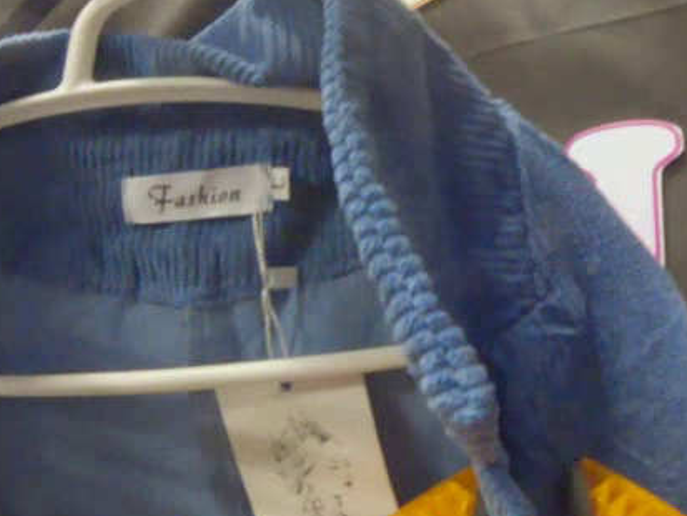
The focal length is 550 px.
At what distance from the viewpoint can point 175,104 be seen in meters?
0.15

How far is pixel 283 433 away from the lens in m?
0.16

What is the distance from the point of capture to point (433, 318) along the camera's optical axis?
0.314 ft

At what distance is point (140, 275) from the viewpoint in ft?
0.54

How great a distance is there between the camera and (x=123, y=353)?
0.16 meters

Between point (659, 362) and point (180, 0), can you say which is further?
point (180, 0)

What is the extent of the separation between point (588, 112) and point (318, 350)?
45.0 centimetres

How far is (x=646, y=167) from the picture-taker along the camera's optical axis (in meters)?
0.43

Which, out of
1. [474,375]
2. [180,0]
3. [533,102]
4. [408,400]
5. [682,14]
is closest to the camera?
[474,375]

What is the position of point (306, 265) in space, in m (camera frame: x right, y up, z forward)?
(-0.012, -0.003, 0.164)

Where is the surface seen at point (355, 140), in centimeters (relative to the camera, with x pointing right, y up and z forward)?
(0.2, 2.6, 10.5)

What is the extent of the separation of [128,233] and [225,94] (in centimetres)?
5.8

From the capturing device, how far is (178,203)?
0.527 feet

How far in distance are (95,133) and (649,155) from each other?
45.9cm

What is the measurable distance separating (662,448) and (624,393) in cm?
2.5

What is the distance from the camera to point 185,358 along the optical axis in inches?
6.33

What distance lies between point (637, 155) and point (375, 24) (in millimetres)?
422

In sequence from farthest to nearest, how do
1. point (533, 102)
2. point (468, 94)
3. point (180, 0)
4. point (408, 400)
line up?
point (180, 0) > point (533, 102) > point (408, 400) > point (468, 94)

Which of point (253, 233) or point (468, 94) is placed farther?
point (253, 233)

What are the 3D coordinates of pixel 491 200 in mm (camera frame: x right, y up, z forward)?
(38, 17, 133)

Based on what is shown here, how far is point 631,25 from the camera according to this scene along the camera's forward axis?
0.42 m
